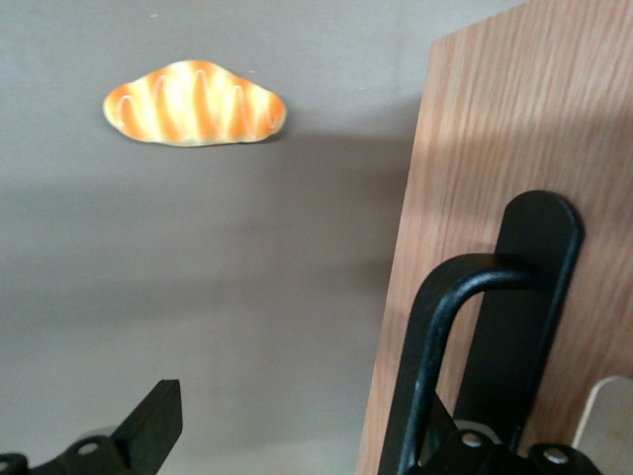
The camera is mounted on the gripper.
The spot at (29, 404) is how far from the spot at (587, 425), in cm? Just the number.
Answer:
43.7
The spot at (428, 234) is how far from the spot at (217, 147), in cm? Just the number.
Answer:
21.7
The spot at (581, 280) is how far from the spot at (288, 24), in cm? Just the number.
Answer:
29.5
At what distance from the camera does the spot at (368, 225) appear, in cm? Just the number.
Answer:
38.0
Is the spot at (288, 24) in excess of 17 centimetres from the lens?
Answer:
yes
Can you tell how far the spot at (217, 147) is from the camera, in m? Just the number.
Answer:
0.328
